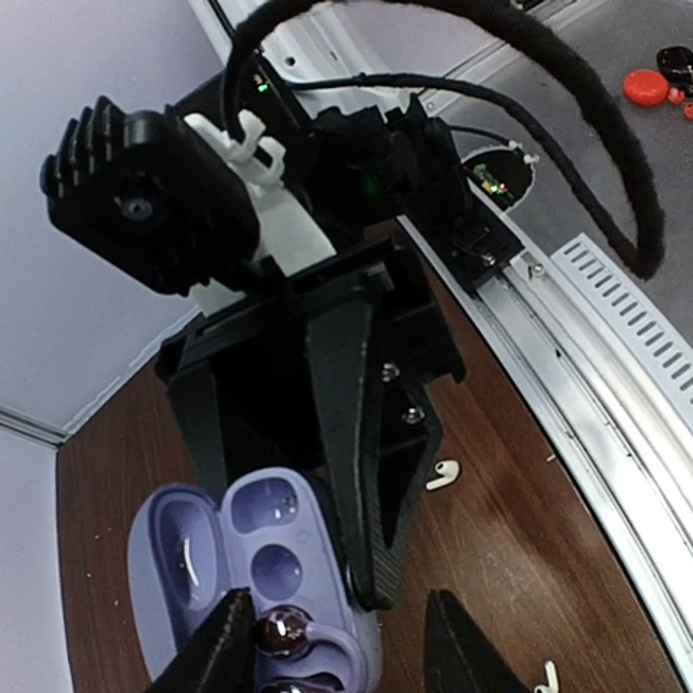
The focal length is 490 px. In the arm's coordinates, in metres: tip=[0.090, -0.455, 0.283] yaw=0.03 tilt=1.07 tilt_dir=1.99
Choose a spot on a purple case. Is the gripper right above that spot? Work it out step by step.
Purple case: at (262, 542)
Going straight down, the gripper lands at: (343, 613)
Offset right in the picture ≈ -0.017 m
Offset up in the picture ≈ 0.016 m
Picture right, in the arm's axes = (cos(yaw), sin(yaw)) = (cos(0.03), sin(0.03)) = (1.000, 0.030)
Picture up, in the arm's axes = (-sin(yaw), cos(yaw)) = (-0.030, 1.000)
Move = offset right × picture right + offset up × picture up = -0.017 × (1.000, 0.030) + 0.016 × (-0.030, 1.000) = (-0.017, 0.015) m
Target = tip + move = (0.090, -0.455) + (-0.017, 0.015) = (0.073, -0.440) m
Length of the move = √((-0.017)² + 0.015²) = 0.023 m
Lined up (within 0.02 m)? 0.023 ≥ 0.02, so no
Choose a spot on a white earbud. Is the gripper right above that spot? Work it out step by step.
White earbud: at (448, 468)
Going straight down, the gripper lands at: (343, 613)
Offset right in the picture ≈ -0.075 m (as if seen from straight overhead; perspective puts the point's pixel right of the landing spot)
Offset up in the picture ≈ 0.110 m
Picture right, in the arm's axes = (cos(yaw), sin(yaw)) = (cos(0.03), sin(0.03)) = (1.000, 0.030)
Picture up, in the arm's axes = (-sin(yaw), cos(yaw)) = (-0.030, 1.000)
Move = offset right × picture right + offset up × picture up = -0.075 × (1.000, 0.030) + 0.110 × (-0.030, 1.000) = (-0.078, 0.108) m
Target = tip + move = (0.090, -0.455) + (-0.078, 0.108) = (0.012, -0.347) m
Length of the move = √((-0.078)² + 0.108²) = 0.133 m
Lined up (within 0.02 m)? 0.133 ≥ 0.02, so no
